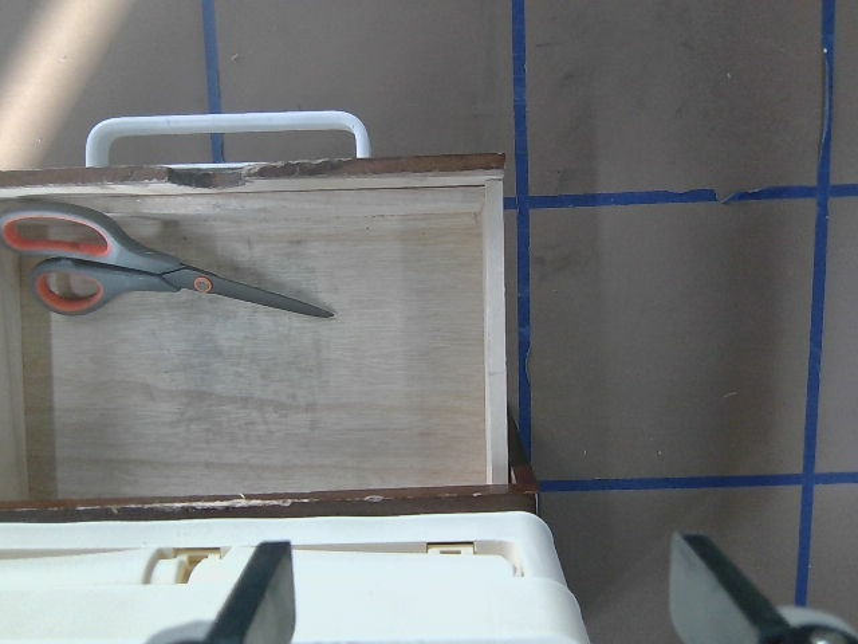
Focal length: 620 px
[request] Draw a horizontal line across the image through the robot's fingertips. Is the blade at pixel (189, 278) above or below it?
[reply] Above.
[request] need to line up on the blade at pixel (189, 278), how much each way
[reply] Left 0.161 meters / up 0.063 meters.
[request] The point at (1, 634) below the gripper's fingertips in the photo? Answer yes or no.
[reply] Yes.
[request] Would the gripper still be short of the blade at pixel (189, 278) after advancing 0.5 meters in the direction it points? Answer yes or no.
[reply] No.
